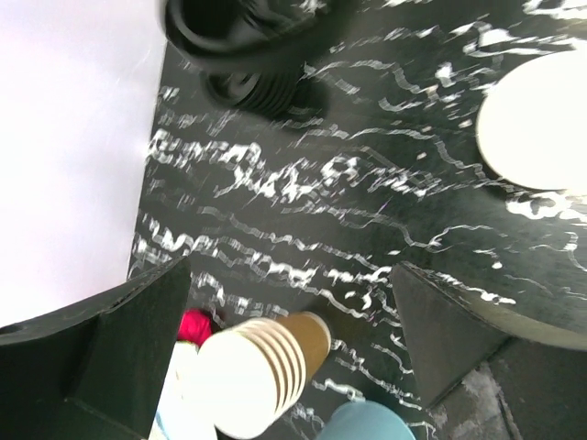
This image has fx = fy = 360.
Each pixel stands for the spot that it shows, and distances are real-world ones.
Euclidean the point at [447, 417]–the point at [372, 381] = 316 millimetres
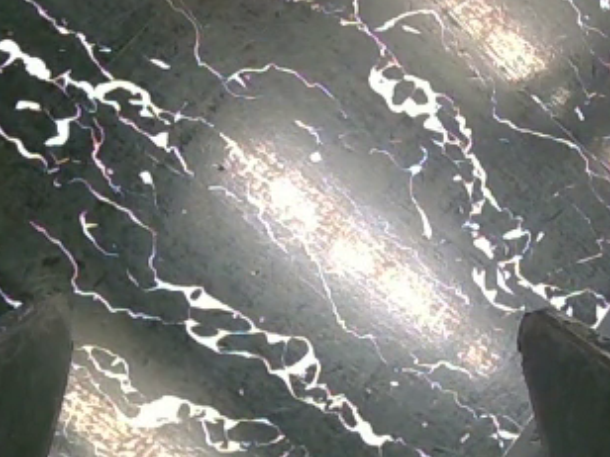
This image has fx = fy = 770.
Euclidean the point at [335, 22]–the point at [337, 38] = 9 millimetres
